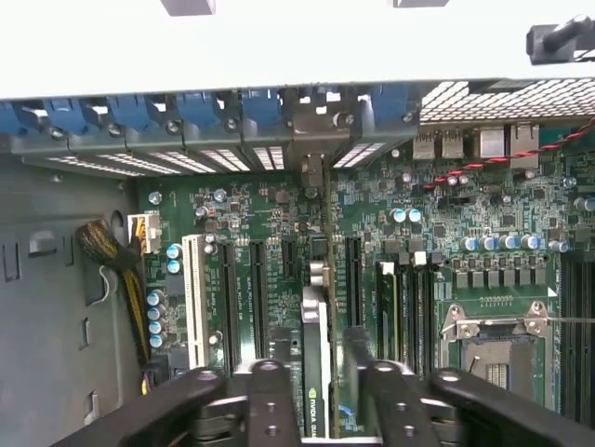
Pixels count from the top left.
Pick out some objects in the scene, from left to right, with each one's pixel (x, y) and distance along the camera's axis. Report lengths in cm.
- black yellow cable bundle: [95, 238], 16.8 cm
- green computer motherboard: [445, 275], 24.0 cm
- metal cpu socket: [511, 353], 24.1 cm
- red black twisted wire: [589, 126], 21.3 cm

